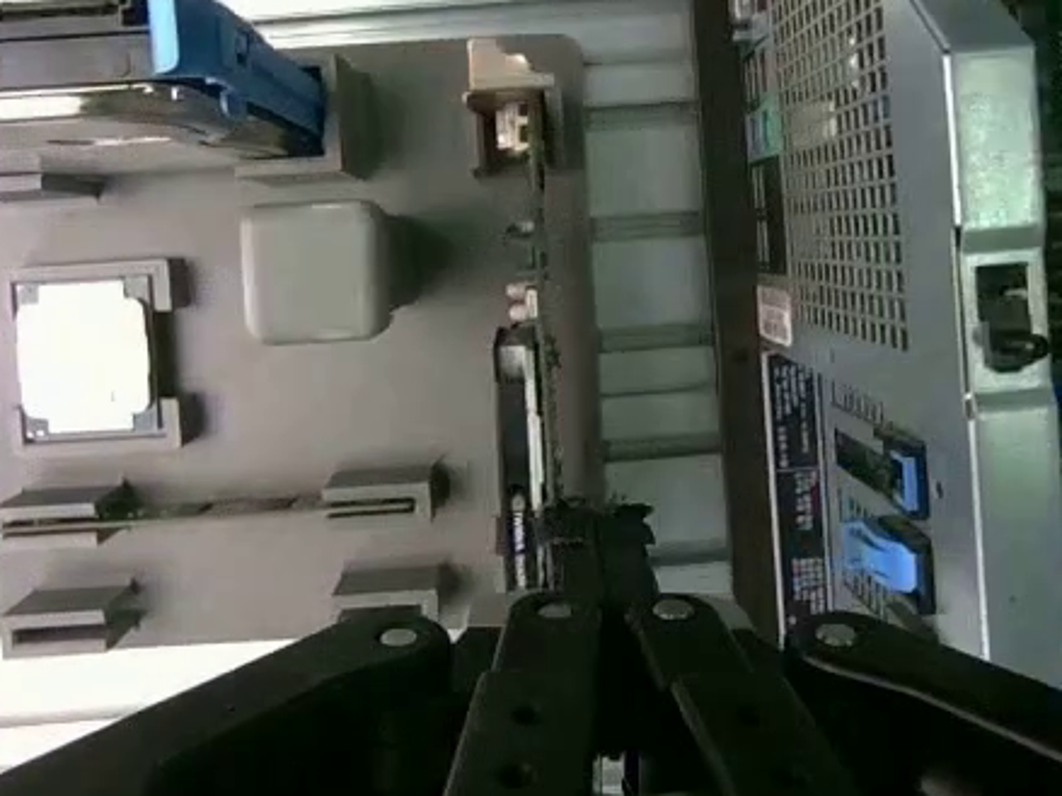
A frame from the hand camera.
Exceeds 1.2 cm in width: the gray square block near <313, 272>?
yes
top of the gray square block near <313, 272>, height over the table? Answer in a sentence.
It reaches 14.5 cm.
